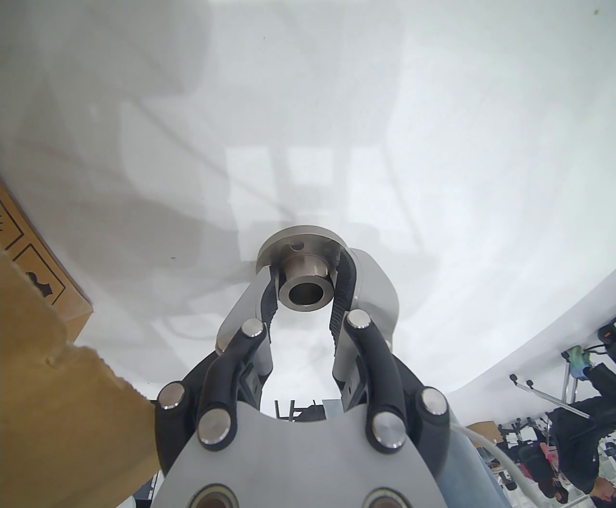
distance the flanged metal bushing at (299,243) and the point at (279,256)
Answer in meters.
Approximately 0.015m
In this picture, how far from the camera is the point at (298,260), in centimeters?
Approximately 13.4cm
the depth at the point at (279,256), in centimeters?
Approximately 13.7cm
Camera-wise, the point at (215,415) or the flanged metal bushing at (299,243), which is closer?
The point at (215,415)
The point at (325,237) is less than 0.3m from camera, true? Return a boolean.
True
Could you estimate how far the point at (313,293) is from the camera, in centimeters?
Approximately 14.2cm
